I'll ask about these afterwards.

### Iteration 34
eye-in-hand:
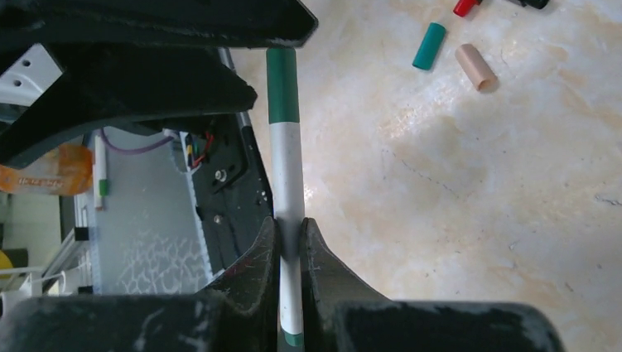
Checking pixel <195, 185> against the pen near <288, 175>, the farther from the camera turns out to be pixel <195, 185>.
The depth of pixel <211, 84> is 7.1 inches.
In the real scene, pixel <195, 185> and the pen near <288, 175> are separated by 13.0 inches, point to point.

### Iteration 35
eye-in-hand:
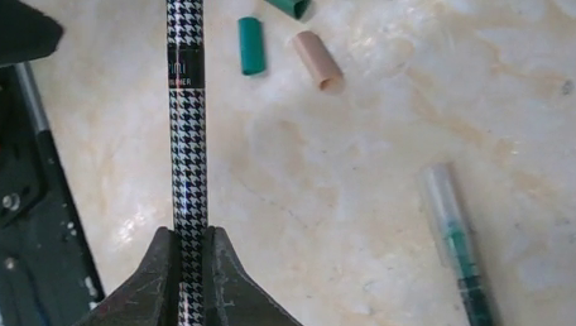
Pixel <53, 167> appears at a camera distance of 15.5 inches.
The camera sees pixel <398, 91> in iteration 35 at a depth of 10.4 inches.
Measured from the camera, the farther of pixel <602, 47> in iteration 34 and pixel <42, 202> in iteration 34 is pixel <42, 202> in iteration 34.
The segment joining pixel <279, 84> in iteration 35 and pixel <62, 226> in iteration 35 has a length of 8.0 inches.
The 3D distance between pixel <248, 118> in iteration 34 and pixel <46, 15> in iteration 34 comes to 12.5 inches.
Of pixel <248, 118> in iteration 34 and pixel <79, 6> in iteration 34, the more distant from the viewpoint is pixel <248, 118> in iteration 34.
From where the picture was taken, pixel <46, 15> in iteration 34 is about 3.2 inches away.
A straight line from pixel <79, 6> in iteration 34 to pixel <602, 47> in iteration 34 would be 9.4 inches long.
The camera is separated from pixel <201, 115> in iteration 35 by 5.5 inches.
